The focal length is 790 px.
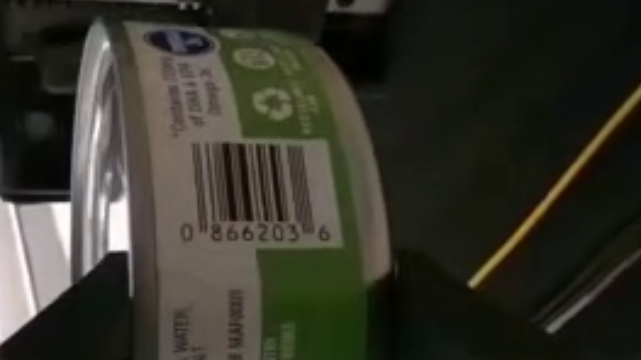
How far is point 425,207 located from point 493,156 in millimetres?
176

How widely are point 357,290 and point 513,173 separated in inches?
64.99

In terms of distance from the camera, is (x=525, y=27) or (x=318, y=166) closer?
(x=318, y=166)

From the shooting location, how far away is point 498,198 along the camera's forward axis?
5.593 ft

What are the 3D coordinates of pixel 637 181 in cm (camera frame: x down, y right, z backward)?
(0.0, 64.8, -175.2)

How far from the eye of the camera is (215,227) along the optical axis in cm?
9.1

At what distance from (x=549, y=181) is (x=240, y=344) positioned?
1659mm

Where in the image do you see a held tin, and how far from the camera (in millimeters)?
[235,302], 90 millimeters

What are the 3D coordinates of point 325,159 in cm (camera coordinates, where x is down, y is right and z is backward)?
(-0.3, 0.0, -9.9)

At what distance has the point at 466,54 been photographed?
1738 mm

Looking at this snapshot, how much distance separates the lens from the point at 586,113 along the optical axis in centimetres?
167.4

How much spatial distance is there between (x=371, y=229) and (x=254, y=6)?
0.105m

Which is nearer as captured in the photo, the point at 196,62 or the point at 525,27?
the point at 196,62

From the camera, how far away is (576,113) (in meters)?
1.677

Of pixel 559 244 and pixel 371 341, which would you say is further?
pixel 559 244

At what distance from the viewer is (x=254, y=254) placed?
0.092 meters

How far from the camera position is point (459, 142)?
68.10 inches

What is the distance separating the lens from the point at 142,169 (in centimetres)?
9.1
